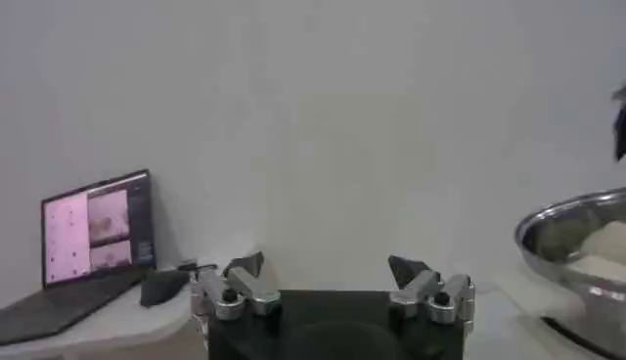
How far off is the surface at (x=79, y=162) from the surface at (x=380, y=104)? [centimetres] 82.9 cm
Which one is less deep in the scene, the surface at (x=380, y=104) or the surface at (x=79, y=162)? The surface at (x=380, y=104)
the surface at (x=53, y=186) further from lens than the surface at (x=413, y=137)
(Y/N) Y
